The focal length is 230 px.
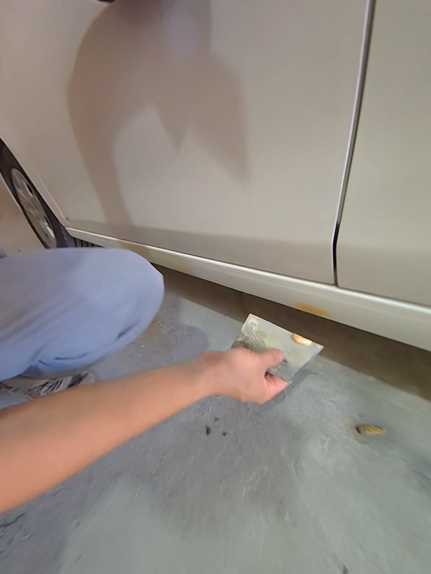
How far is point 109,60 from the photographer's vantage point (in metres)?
0.37

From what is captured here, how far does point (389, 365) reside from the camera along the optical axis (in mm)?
511

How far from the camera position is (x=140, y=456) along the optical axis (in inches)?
15.28

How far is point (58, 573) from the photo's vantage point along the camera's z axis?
0.29 meters

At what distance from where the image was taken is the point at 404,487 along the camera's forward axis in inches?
12.65

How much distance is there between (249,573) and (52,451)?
265 millimetres

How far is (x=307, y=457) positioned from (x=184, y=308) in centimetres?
49.8

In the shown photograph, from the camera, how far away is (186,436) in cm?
41.5

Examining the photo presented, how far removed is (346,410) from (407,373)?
18.3 cm

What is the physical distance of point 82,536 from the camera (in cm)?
32.0

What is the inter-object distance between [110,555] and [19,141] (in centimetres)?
113.2

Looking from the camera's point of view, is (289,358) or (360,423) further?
(360,423)

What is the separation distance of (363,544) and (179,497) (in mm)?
239

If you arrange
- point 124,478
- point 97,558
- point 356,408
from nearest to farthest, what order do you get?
1. point 97,558
2. point 124,478
3. point 356,408

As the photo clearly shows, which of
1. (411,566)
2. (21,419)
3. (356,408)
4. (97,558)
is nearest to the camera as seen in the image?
(21,419)

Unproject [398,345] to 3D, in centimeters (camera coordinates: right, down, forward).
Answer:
(42.0, 13.4, 53.2)

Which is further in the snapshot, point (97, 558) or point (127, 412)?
point (97, 558)

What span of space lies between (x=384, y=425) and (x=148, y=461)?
400 millimetres

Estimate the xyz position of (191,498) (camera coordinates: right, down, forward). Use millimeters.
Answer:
(-35, 310, 338)

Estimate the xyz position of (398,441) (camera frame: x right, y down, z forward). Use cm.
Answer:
(29.3, 24.8, 37.1)

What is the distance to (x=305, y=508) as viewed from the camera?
1.022ft

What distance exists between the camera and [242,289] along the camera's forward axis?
1.482ft
